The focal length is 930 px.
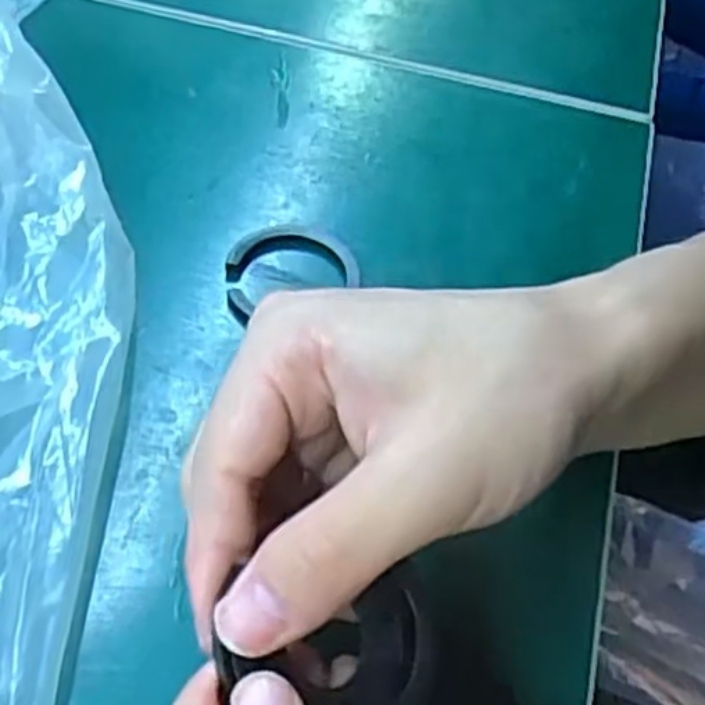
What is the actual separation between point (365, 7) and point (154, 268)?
0.208m

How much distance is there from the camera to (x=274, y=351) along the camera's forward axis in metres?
0.224

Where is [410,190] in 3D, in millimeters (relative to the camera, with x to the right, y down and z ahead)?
(24, -68, 387)

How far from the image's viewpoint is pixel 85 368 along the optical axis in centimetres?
29.8

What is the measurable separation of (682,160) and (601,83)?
47.5 cm

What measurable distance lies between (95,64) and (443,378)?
0.274 metres

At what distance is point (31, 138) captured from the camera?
0.322 m

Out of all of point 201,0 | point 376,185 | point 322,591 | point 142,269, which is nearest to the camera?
point 322,591

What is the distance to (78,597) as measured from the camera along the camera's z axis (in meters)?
0.269

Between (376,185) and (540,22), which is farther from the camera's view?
(540,22)

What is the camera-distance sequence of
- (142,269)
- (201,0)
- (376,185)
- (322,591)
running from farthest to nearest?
1. (201,0)
2. (376,185)
3. (142,269)
4. (322,591)

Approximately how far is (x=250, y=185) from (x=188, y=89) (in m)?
0.070

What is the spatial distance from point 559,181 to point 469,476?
0.750ft

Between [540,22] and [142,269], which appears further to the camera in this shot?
[540,22]

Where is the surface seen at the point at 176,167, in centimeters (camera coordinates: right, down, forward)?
(-7.3, -7.7, 37.8)

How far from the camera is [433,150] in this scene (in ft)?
1.319

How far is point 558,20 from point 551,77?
0.174ft

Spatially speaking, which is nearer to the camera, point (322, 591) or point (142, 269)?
point (322, 591)

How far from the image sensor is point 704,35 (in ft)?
4.112

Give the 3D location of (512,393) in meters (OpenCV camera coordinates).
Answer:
(0.035, 0.008, 0.213)

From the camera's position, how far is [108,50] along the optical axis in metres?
0.420

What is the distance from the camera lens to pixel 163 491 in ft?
0.975

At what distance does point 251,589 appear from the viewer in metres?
0.211
